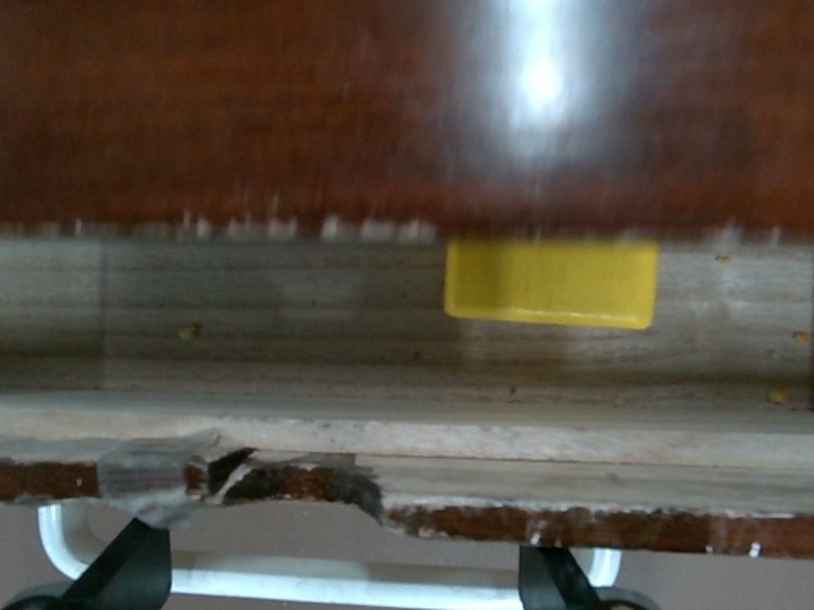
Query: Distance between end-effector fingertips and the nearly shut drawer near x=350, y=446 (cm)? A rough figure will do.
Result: 6
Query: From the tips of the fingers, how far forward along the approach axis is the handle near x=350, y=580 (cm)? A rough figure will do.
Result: 2
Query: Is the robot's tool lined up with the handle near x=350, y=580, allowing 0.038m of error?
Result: Yes.
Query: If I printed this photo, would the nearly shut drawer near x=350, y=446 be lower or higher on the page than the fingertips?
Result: Higher.
